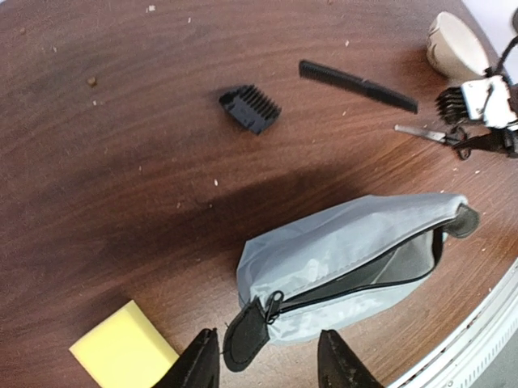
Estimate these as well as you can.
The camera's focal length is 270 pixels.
[request] To drag the yellow sponge toward the centre of the photo, which way should it be pulled, left or right?
a) left b) right
[reply] b)
[request] If the camera swivels sideways, in which direction, right or left, is the yellow sponge lost before it is ever centred?
a) left b) right
[reply] b)
